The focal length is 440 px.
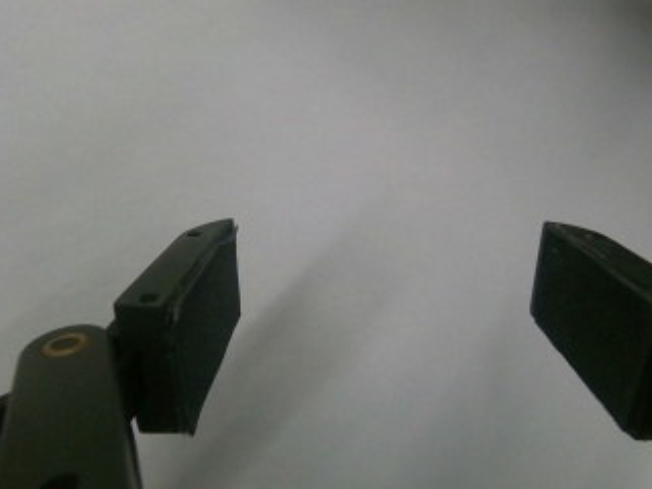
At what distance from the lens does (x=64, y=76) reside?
165mm

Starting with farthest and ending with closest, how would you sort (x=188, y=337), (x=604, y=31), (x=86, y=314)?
(x=604, y=31), (x=86, y=314), (x=188, y=337)

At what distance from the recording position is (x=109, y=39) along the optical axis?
6.90 inches

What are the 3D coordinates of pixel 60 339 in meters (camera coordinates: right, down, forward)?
(-0.040, 0.014, 0.068)

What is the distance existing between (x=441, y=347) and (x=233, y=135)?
4.25 inches

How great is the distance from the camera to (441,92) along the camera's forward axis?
0.645 feet

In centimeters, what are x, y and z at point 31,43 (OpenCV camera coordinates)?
(-11.0, -7.5, 16.8)

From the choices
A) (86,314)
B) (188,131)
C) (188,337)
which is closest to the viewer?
(188,337)

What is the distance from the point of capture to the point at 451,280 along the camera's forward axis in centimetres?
16.1

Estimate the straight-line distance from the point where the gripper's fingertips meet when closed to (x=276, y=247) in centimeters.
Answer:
5.3

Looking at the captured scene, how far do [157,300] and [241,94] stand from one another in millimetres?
128

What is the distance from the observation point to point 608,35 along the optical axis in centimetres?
23.7

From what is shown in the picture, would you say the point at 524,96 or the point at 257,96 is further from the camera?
the point at 524,96

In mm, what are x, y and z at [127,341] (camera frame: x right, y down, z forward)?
(-30, 15, 68)

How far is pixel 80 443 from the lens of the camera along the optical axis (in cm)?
4.8

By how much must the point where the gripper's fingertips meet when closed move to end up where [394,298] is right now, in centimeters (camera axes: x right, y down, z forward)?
(1.0, 1.7, 4.3)

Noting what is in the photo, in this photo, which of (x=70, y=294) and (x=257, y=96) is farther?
(x=257, y=96)

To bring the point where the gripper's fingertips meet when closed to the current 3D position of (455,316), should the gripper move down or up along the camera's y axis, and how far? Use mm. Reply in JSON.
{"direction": "down", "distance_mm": 24}

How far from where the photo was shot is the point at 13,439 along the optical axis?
0.05 m

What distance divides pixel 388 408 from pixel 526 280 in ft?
0.24

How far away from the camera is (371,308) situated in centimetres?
15.1

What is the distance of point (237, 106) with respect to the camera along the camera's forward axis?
0.570 feet

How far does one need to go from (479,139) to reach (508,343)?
88mm

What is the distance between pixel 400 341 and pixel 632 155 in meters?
0.15

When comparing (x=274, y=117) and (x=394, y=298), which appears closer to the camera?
(x=394, y=298)

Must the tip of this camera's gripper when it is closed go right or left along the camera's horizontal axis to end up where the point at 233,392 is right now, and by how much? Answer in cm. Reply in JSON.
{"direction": "left", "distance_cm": 4.2}

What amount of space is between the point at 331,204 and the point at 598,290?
101 millimetres
